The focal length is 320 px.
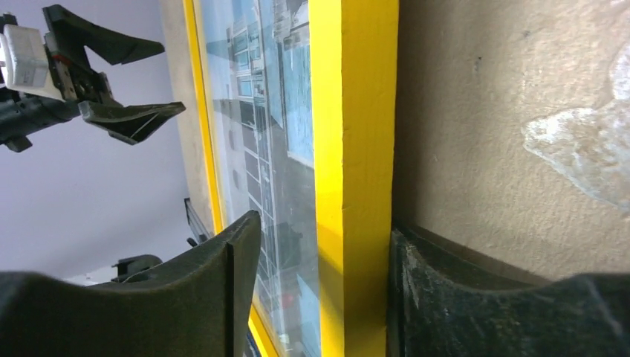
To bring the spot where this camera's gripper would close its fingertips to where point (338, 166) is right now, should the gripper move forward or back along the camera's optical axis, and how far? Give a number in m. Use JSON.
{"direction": "back", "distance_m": 0.050}

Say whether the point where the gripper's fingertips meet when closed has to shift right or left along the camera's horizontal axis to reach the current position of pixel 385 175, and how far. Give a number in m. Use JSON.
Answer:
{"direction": "right", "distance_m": 0.022}

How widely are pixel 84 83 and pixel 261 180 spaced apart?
0.309 metres

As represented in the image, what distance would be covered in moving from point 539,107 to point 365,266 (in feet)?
0.228

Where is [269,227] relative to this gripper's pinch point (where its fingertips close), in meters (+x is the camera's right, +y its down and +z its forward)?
(-0.034, 0.014, 0.073)

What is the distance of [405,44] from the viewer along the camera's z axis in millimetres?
120

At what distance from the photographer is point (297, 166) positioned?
169mm

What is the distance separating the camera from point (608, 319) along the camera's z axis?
32 millimetres

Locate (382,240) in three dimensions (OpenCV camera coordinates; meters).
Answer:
(0.021, 0.019, 0.111)

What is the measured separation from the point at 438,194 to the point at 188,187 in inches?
28.05

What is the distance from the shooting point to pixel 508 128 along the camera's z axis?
93mm

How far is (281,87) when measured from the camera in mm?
175

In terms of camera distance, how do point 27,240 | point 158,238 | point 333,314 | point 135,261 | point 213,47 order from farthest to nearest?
1. point 158,238
2. point 27,240
3. point 135,261
4. point 213,47
5. point 333,314

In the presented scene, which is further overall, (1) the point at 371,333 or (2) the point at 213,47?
(2) the point at 213,47

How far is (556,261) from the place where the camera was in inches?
3.47

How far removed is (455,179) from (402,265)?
37mm

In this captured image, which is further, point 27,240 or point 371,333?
point 27,240

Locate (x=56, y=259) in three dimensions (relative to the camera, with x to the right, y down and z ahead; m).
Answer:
(-0.570, 0.163, 0.687)

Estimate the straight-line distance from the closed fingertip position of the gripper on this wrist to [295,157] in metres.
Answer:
0.038

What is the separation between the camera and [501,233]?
0.100 metres

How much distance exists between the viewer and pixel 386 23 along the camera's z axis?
9.2 cm

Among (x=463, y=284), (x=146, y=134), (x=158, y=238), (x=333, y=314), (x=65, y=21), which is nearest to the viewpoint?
(x=463, y=284)

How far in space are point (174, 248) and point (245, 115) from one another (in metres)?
0.696

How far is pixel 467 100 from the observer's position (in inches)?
4.03

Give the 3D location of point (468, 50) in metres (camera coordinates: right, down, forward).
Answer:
(0.045, -0.041, 0.099)

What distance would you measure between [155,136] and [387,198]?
29.05 inches
